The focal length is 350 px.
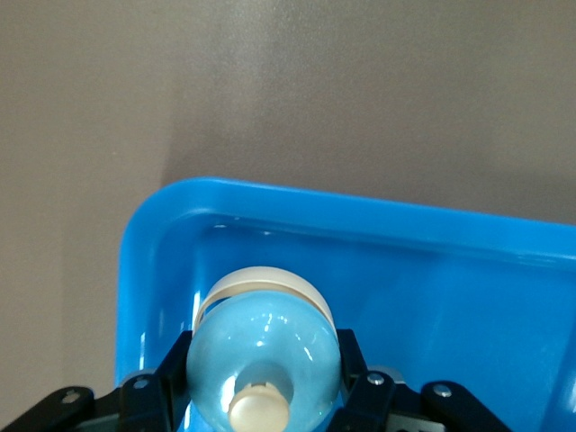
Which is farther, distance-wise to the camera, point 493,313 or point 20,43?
point 493,313

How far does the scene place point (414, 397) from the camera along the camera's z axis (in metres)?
0.11

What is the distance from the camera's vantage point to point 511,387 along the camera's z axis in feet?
0.60

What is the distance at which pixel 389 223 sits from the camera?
0.14 m

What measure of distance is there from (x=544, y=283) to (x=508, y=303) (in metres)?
0.02

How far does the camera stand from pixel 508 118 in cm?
15.8

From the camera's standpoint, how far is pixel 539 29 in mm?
150

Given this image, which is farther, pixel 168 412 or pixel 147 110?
pixel 147 110

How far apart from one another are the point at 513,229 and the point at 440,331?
0.07 m

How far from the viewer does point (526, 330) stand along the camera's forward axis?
0.17m

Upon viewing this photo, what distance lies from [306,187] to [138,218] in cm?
7.4

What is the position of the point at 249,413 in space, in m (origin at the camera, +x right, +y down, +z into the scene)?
(-0.012, 0.058, 0.103)

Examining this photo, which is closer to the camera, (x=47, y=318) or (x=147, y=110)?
(x=147, y=110)

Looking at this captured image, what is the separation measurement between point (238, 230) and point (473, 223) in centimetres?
10.0

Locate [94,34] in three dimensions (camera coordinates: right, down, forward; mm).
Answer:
(-84, -79, 149)

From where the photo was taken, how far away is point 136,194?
0.538ft

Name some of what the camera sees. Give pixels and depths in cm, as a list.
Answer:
- blue bell (265, 333): 11.4 cm

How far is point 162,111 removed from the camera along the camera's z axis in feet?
0.51
